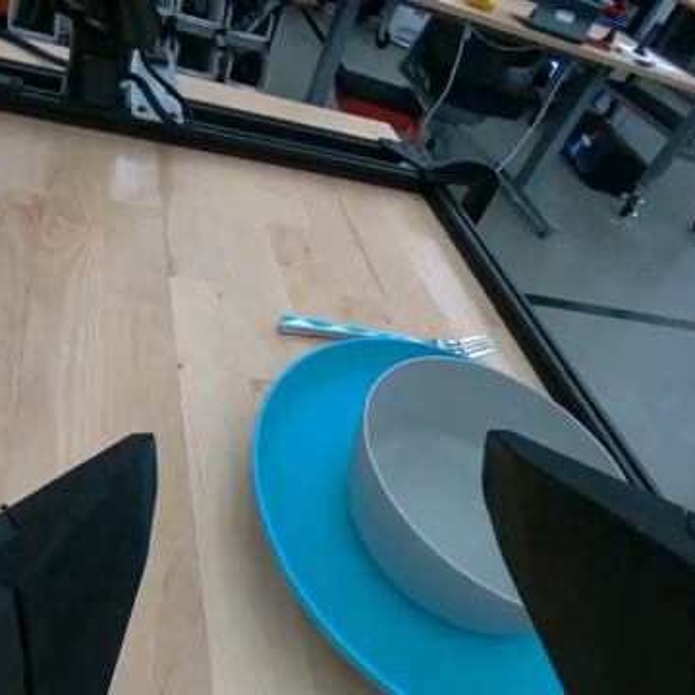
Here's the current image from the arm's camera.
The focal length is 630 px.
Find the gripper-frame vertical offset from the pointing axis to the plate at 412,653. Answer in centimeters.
17.7 centimeters down.
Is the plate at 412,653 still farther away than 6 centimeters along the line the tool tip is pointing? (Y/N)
Y.
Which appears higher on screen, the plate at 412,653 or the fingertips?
The fingertips.
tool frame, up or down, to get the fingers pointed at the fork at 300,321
Down.
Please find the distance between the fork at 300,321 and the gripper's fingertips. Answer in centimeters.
Roughly 34.6 centimeters.
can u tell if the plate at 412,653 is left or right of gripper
Right.
